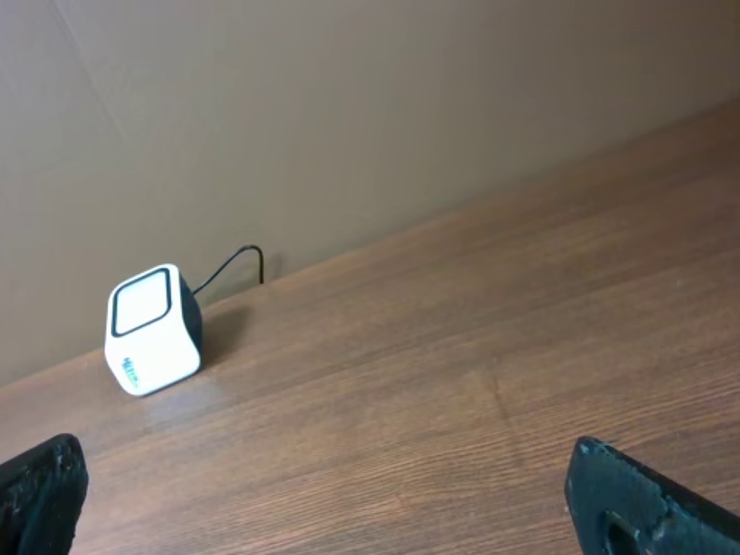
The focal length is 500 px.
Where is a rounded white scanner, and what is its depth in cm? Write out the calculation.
Location: (154, 313)
Edge pixels: (105, 354), (197, 308)
Apparent span = √((197 - 105)² + (354 - 308)²) = 103 px
Actual span ≈ 10.3 cm
Depth = focal length × actual span / apparent span = 500 × 10.3 / 103 = 50.0 cm
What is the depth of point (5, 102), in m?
0.564
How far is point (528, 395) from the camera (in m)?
0.325
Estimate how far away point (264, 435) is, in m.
0.394
